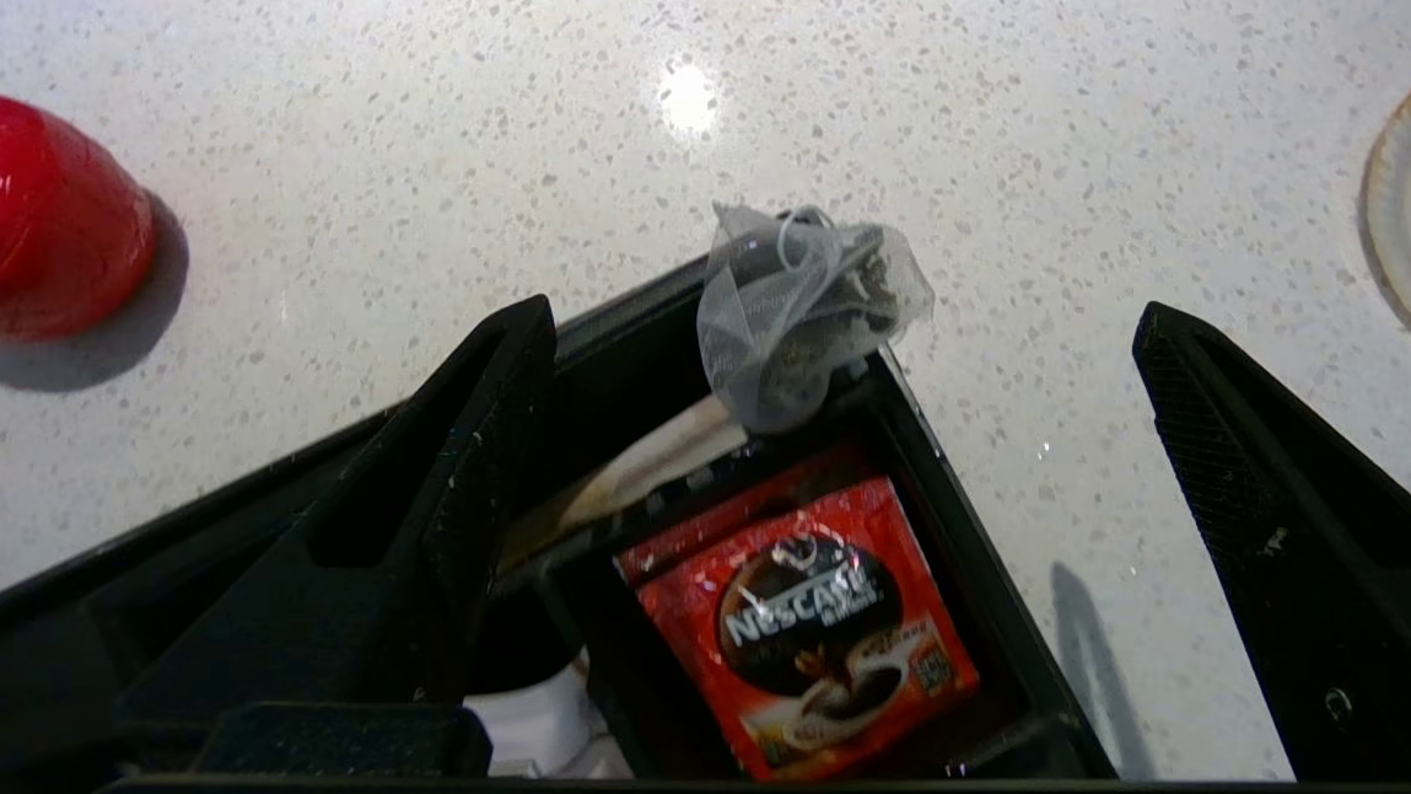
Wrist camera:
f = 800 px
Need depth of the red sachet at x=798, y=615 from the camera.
18.0cm.
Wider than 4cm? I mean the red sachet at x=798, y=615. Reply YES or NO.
YES.
